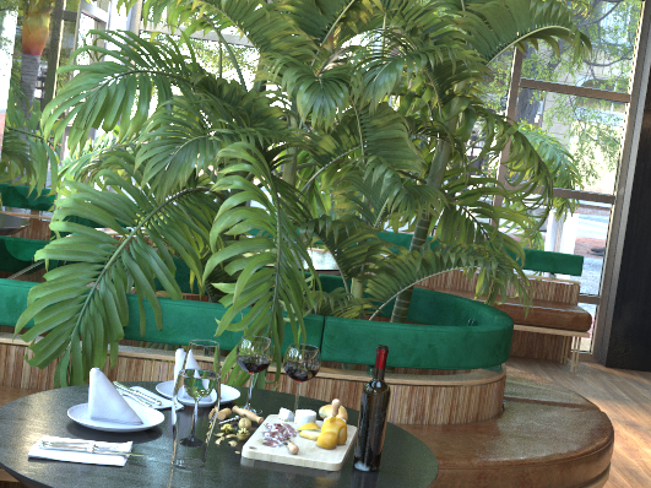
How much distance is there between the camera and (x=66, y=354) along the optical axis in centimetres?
393

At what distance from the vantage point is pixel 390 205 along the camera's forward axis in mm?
4060

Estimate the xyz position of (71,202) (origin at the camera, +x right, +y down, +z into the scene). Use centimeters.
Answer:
(-90, -15, 398)

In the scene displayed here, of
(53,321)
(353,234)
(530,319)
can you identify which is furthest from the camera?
(530,319)

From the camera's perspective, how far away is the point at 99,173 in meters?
4.22

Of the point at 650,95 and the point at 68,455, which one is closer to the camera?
the point at 68,455

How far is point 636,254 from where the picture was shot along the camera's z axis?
27.3 ft

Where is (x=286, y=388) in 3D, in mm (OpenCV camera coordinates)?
(-142, 539, 4147)

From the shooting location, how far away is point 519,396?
16.0ft

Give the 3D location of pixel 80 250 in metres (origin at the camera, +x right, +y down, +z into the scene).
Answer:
(-0.86, 0.02, 3.98)

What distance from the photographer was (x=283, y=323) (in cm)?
389

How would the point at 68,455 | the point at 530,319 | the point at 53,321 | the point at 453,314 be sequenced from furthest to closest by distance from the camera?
the point at 530,319 > the point at 453,314 > the point at 53,321 > the point at 68,455

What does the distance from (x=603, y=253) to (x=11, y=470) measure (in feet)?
22.4

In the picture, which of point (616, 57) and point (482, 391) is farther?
point (616, 57)

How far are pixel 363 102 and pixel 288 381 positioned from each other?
3.59 feet

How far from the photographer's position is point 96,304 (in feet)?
13.0

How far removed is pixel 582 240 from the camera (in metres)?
8.53

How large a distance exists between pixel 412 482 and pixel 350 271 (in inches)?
85.6

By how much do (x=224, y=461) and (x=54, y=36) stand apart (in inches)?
106

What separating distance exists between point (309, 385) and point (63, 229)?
3.48ft

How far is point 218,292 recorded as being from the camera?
5.13 m

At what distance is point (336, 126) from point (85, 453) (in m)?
2.41

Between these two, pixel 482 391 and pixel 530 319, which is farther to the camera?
pixel 530 319
